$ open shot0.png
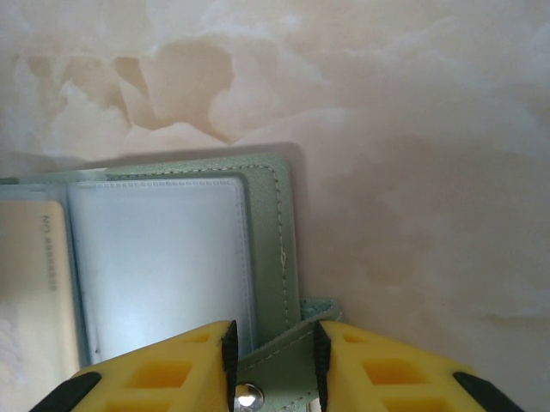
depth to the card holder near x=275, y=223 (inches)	3.7
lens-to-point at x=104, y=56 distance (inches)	4.1
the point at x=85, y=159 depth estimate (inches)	4.4
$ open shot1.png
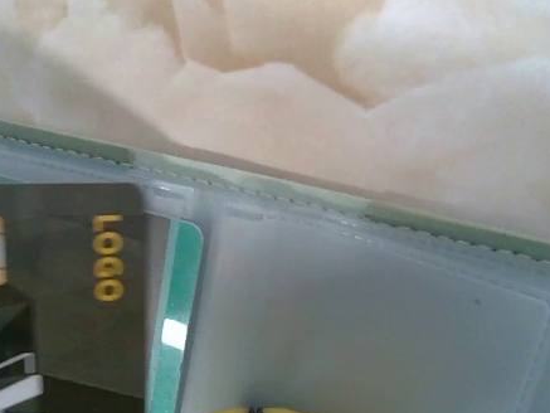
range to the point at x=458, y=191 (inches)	3.2
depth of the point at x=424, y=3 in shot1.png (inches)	3.2
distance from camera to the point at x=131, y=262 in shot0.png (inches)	4.2
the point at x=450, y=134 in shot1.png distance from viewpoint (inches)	3.2
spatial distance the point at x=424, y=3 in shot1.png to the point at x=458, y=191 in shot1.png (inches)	1.2
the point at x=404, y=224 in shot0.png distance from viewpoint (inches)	3.3
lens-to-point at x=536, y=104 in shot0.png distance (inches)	2.9
